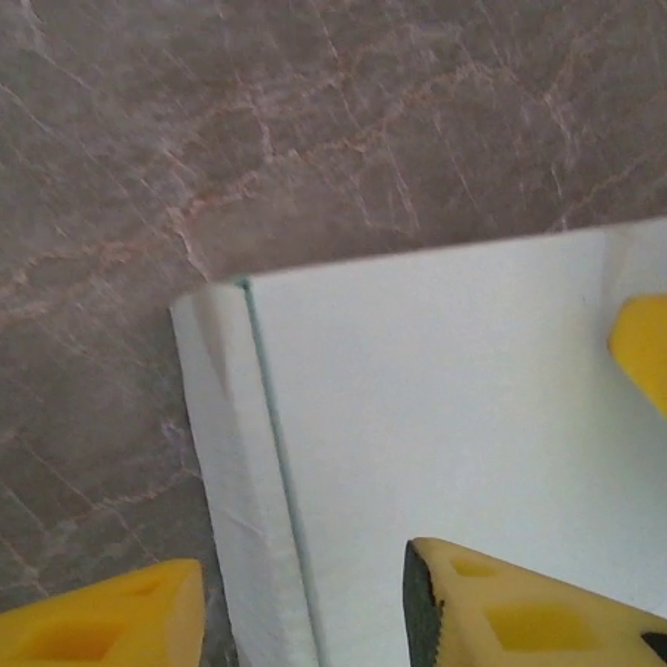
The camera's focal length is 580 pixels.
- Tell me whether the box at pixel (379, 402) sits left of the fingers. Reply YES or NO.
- NO.
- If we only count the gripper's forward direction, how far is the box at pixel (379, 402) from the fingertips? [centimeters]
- About 3.7cm, forward only.
